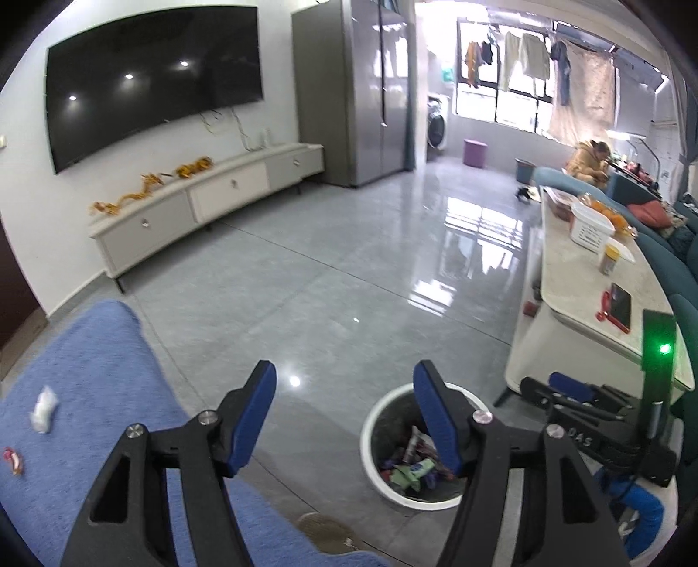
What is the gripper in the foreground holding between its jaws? Nothing
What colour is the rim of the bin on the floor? White
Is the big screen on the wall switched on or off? Off
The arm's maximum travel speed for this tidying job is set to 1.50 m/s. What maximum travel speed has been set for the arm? The arm's maximum travel speed is set to 1.50 m/s.
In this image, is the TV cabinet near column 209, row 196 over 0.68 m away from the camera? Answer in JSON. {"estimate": true}
